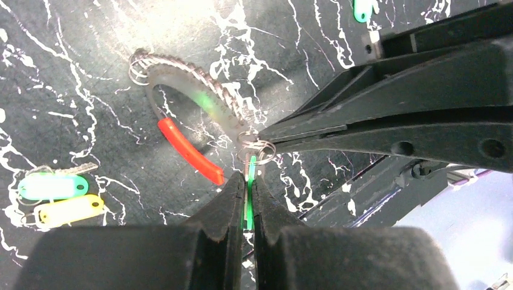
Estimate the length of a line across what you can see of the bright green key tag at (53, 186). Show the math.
Actual size ~ 2.3 cm
Opposite edges: (53, 173), (53, 199)
Size in pixels = 199 - 173 = 26 px
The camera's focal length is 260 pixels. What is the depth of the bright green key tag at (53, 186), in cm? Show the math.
Distance from the camera = focal length * actual size / size in pixels = 260 * 2.3 / 26 = 23.0 cm
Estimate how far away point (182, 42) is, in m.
0.23
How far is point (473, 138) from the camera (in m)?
0.10
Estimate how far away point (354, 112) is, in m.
0.13
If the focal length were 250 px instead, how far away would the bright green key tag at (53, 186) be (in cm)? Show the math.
Distance from the camera = focal length * actual size / size in pixels = 250 * 2.3 / 26 = 22.1 cm
